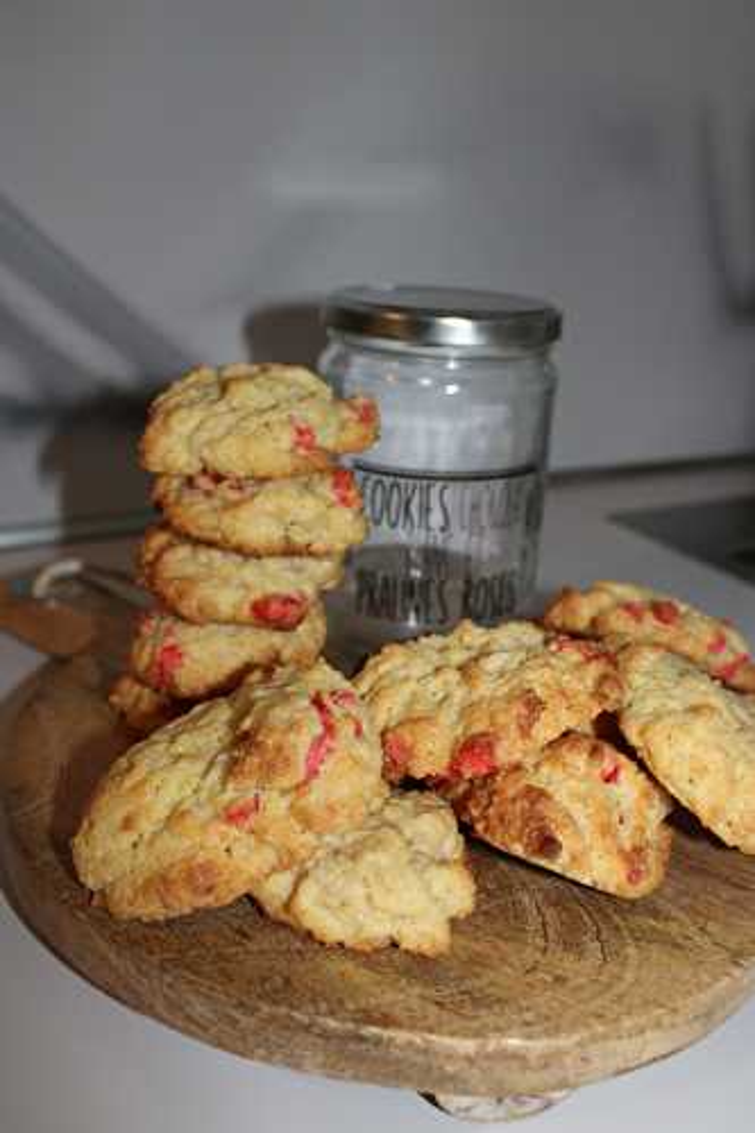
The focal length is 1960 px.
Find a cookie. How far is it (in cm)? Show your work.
Position in the image: (230, 796)
Edges: (82, 882), (368, 717)
Apparent size = √((368 − 82)² + (882 − 717)²) = 330 px
True size ≈ 8.9 cm
Depth = focal length × true size / apparent size = 1960 × 8.9 / 330 = 52.9 cm
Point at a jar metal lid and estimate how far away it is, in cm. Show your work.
Position in the image: (443, 318)
Edges: (325, 309), (561, 325)
Apparent size = √((561 − 325)² + (325 − 309)²) = 237 px
True size ≈ 8.1 cm
Depth = focal length × true size / apparent size = 1960 × 8.1 / 237 = 67.0 cm
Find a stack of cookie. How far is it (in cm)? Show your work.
Position in the image: (239, 533)
Edges: (175, 714), (293, 370)
Apparent size = √((293 − 175)² + (714 − 370)²) = 364 px
True size ≈ 11.4 cm
Depth = focal length × true size / apparent size = 1960 × 11.4 / 364 = 61.4 cm
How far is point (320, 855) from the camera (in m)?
0.53
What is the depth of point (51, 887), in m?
0.55
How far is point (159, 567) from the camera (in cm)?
61.7
